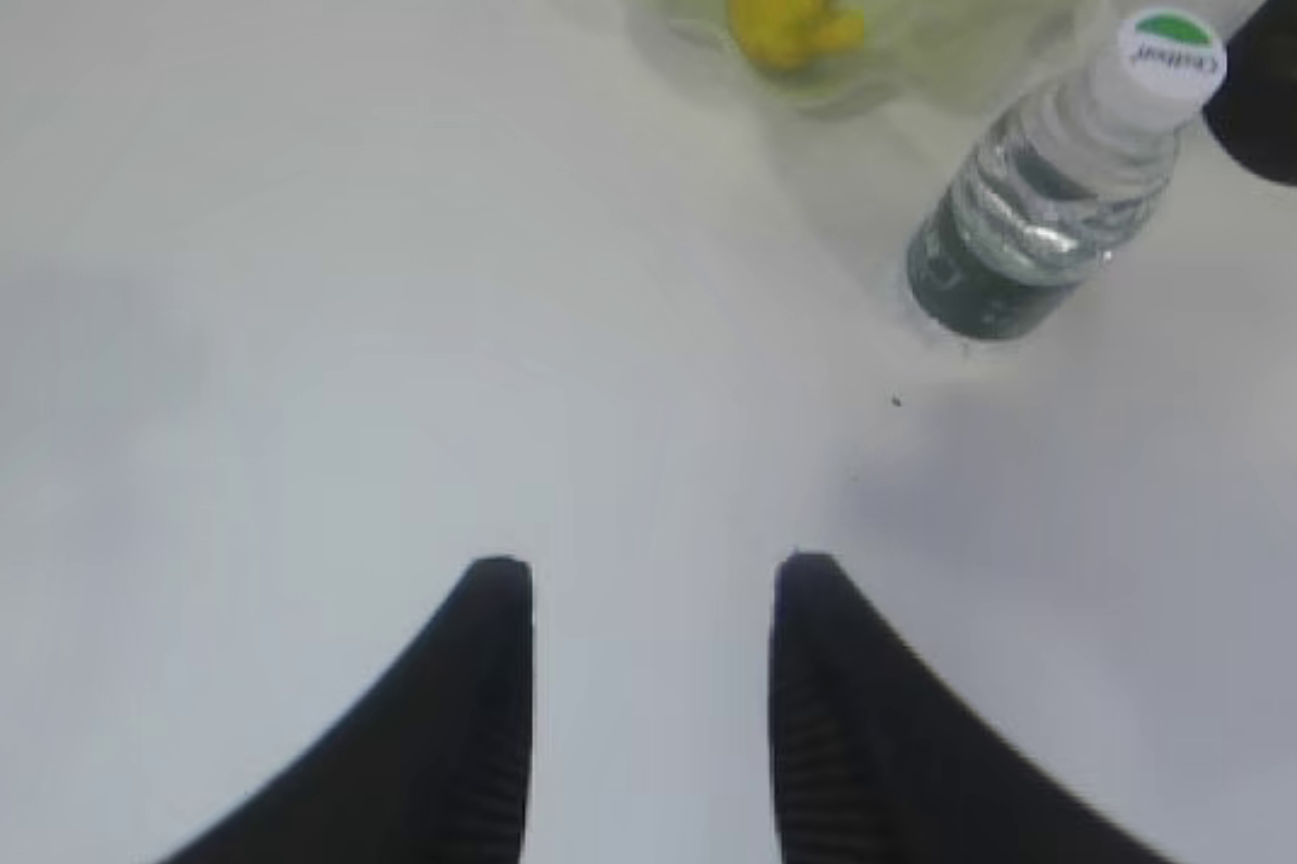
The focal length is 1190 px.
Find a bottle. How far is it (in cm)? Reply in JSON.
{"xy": [1063, 180], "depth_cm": 36.4}
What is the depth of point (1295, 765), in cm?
43.6
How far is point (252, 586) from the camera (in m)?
0.429
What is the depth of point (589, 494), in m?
0.451
